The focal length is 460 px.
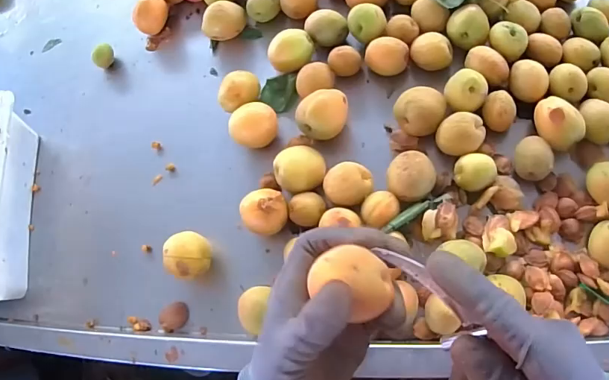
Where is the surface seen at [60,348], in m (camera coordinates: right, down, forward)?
(-0.259, 0.150, 0.409)

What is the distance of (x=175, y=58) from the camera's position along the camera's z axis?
547 mm

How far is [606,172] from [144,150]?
1.587ft

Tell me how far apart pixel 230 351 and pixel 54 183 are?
0.350 meters

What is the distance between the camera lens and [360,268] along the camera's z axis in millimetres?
250

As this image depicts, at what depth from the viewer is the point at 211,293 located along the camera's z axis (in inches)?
17.45

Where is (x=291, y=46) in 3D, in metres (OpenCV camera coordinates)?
(-0.016, -0.149, 0.458)

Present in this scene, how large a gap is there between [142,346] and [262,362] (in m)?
0.179

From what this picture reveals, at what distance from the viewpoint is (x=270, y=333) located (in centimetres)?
26.9

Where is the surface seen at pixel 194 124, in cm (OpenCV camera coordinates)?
(-12.5, -7.7, 51.1)

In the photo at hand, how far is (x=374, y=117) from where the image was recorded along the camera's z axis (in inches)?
20.01

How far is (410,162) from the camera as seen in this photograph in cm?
38.9

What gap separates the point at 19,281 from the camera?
1.607ft

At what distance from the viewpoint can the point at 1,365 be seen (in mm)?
800

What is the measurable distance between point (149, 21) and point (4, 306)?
40.2 centimetres

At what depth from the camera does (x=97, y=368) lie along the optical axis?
0.881 meters
